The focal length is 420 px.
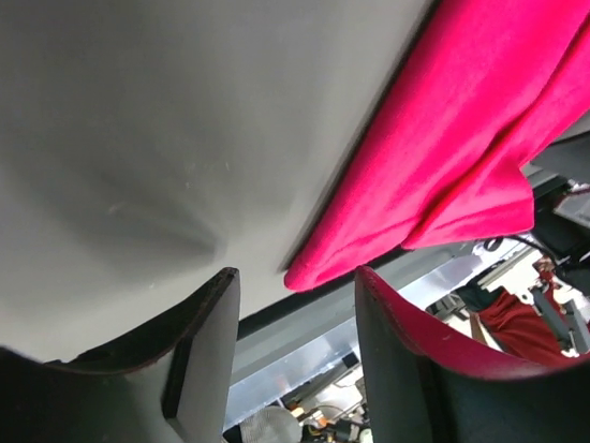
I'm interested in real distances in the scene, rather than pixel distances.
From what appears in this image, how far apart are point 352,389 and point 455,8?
1050 millimetres

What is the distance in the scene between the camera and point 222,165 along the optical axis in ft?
0.354

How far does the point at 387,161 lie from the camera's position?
144 mm

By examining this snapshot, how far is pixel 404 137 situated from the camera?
0.136 m

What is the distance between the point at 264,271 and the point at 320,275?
3.1 centimetres

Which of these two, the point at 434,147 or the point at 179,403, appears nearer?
the point at 179,403

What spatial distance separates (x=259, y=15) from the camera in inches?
2.99

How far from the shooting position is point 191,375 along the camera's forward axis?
0.267ft

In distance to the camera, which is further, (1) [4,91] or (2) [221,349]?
(2) [221,349]

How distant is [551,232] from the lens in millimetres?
450

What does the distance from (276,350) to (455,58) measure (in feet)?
0.953

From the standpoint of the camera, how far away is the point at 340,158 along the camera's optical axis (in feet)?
0.462

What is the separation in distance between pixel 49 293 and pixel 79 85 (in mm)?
69

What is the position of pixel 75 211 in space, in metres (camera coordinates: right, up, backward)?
(-0.049, 0.002, -0.092)

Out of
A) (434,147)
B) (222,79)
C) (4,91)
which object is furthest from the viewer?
(434,147)

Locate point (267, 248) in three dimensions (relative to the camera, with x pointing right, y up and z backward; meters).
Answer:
(-0.011, -0.011, -0.171)

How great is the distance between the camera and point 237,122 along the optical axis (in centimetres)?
9.7

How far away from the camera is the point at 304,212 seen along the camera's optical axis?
16.2cm

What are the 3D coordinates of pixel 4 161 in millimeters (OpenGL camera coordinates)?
(-50, 10, -72)

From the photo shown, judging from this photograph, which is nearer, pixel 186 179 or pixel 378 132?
pixel 186 179

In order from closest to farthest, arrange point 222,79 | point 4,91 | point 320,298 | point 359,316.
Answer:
point 4,91, point 222,79, point 359,316, point 320,298

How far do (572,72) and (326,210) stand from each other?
0.113m

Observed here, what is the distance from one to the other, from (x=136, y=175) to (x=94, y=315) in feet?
0.222
